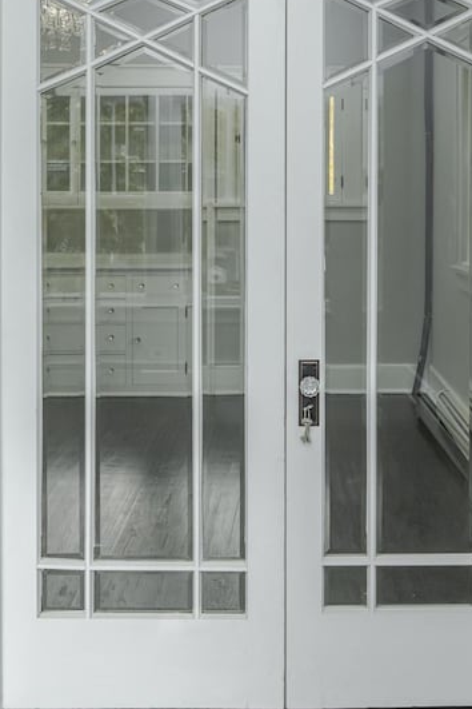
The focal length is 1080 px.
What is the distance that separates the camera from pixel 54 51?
9.58 ft

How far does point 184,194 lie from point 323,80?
0.49 metres

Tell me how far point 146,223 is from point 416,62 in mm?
858

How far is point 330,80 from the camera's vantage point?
9.43 feet

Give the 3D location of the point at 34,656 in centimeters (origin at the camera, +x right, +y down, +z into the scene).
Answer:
(-55, 82, 308)

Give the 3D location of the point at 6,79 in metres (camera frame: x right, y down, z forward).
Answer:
(-0.62, -0.75, 2.92)

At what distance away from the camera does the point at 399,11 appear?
9.38 feet

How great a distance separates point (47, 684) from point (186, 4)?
1.89 metres

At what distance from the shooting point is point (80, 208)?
296cm

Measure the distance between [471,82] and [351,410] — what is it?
0.96 meters

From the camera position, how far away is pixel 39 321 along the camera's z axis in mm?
3000

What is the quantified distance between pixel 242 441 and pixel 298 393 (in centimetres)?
20

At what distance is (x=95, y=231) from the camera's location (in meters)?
2.97

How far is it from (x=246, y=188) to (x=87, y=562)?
43.8 inches

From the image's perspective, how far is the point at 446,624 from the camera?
3018 millimetres

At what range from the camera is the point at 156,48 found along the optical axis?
9.49 ft

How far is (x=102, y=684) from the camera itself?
3073mm

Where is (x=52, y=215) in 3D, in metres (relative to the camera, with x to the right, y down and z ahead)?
(-0.50, -0.38, 2.97)
